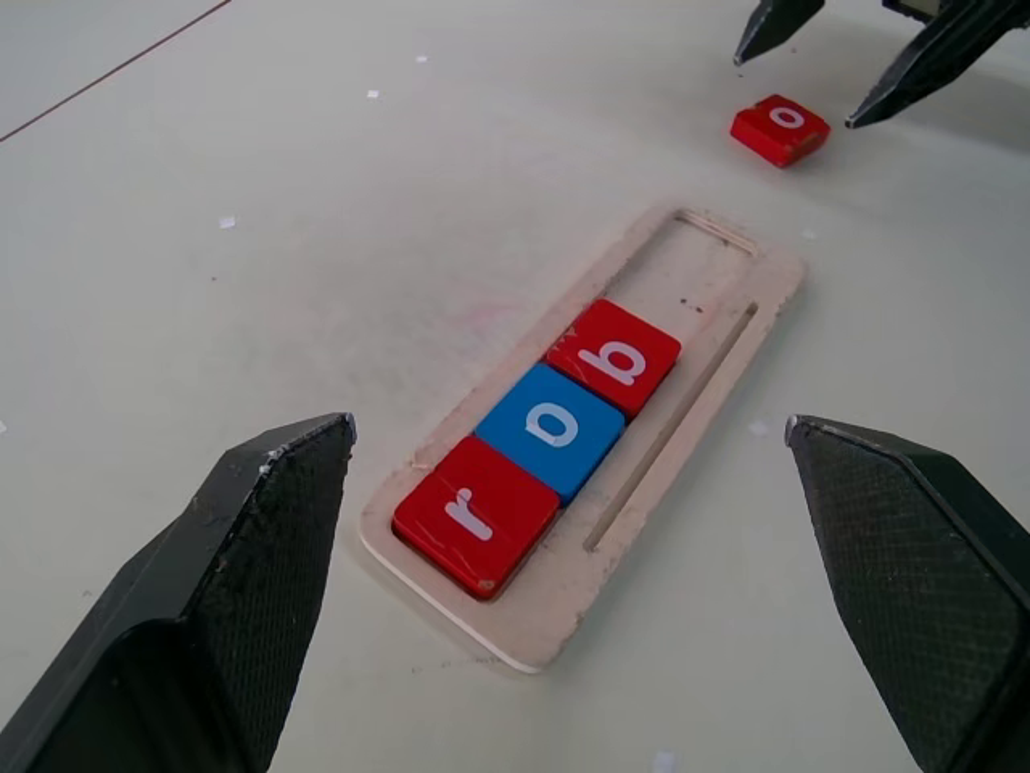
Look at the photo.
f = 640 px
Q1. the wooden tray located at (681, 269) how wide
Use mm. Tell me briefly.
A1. 59 millimetres wide.

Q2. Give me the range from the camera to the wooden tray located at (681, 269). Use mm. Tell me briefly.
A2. About 221 millimetres from the camera.

